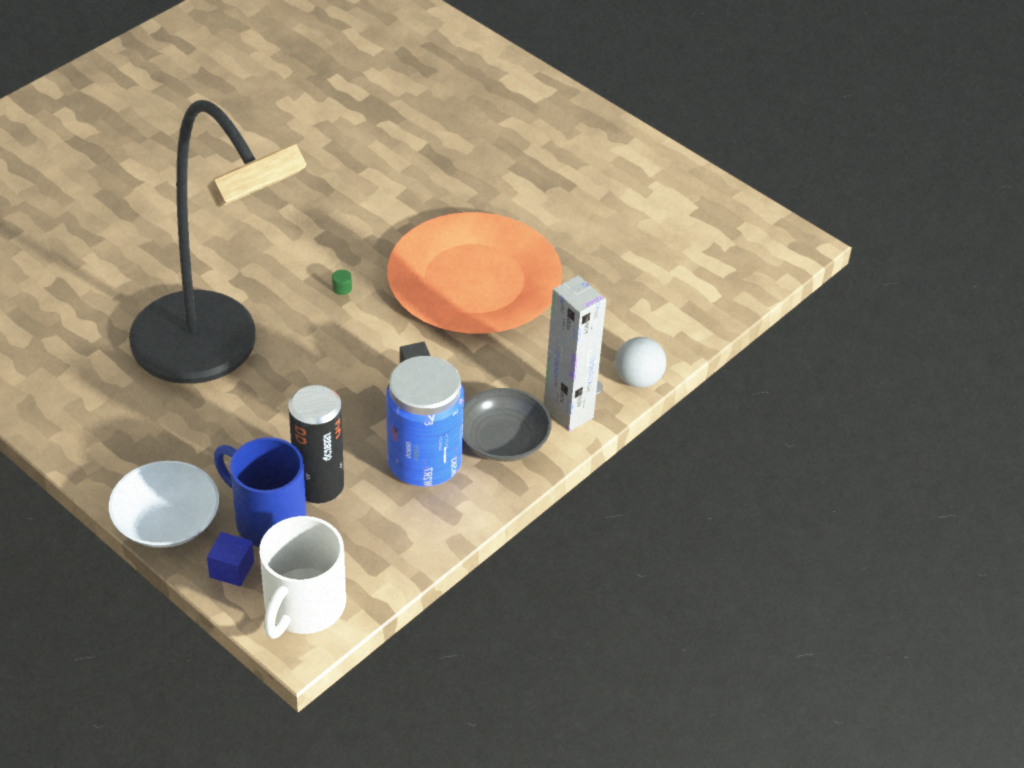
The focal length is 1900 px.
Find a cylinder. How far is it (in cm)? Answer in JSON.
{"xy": [342, 282], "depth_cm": 219.6}
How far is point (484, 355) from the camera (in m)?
2.154
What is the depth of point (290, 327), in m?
2.172
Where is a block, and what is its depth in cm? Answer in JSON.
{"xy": [230, 559], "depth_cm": 190.0}
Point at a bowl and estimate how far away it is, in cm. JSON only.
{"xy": [505, 424], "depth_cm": 207.9}
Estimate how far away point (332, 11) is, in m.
2.583
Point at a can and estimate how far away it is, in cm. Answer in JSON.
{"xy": [318, 441], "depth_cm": 192.0}
